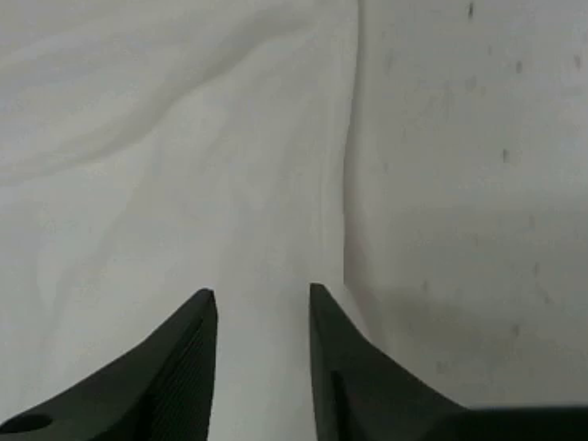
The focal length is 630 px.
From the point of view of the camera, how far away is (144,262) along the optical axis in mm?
241

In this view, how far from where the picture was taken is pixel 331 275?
0.198m

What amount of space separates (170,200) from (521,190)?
0.408 feet

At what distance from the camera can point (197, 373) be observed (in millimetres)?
113

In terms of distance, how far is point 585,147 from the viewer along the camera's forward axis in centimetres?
15.7

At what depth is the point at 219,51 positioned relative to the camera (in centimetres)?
21.6

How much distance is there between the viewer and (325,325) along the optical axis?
0.117m

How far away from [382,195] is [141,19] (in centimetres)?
11.7

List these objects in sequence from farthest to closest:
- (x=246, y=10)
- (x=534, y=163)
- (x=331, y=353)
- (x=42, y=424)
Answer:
(x=246, y=10), (x=534, y=163), (x=331, y=353), (x=42, y=424)

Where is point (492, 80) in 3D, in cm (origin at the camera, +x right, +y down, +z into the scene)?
(5.3, -3.7, 16.8)

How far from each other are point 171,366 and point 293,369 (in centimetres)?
11.7

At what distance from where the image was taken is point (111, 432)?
0.069m

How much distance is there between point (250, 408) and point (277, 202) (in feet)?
0.239

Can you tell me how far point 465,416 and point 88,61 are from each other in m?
0.247

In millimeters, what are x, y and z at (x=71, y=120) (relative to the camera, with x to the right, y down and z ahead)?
(-92, -41, 259)

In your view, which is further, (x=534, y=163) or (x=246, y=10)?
(x=246, y=10)

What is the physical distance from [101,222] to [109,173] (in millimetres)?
21

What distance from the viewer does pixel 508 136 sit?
6.57 inches

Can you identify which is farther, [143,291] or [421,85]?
[143,291]

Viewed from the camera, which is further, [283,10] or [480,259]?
[283,10]

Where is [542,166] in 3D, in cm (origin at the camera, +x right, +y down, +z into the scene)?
(6.4, -1.4, 16.3)

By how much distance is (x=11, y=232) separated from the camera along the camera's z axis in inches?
11.22

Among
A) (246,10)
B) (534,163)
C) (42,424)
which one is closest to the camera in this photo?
(42,424)
